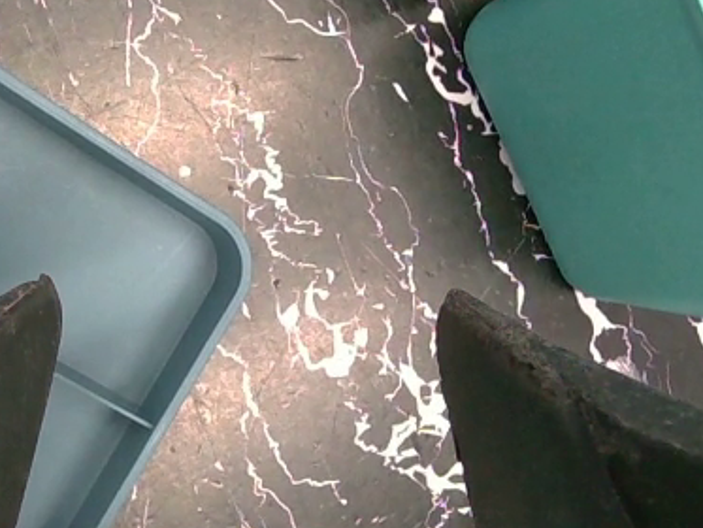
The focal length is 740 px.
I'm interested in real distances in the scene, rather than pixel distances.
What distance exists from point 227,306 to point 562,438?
0.611 ft

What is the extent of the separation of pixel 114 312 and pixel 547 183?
19.2 cm

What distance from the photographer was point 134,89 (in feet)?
0.895

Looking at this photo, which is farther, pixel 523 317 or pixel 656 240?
pixel 523 317

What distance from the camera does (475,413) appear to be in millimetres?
128

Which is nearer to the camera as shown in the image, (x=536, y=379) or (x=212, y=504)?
(x=536, y=379)

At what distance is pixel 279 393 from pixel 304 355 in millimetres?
18

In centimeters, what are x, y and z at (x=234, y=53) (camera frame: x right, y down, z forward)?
(-4.7, -8.4, 28.9)

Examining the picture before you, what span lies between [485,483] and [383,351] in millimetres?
203

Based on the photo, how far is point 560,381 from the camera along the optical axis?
3.91 inches

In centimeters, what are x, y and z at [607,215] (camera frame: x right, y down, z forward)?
(10.2, -2.0, 31.1)

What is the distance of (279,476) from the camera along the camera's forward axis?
31.0 cm

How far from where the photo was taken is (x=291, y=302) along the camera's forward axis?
1.007 feet

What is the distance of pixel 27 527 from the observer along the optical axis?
0.264m

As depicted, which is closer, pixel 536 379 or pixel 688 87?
pixel 536 379

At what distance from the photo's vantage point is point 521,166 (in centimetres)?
34.3

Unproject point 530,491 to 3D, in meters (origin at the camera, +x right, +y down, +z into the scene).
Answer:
(0.023, 0.030, 0.105)

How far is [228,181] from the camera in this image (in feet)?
0.957

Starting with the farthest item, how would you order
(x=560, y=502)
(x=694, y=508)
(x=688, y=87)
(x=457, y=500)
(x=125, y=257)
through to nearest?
(x=457, y=500) > (x=125, y=257) > (x=688, y=87) > (x=560, y=502) > (x=694, y=508)

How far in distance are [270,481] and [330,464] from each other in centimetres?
2.7

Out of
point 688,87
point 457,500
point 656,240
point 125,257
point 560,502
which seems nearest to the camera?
point 560,502

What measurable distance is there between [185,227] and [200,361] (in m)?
0.054

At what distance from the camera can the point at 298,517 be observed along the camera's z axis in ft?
1.032
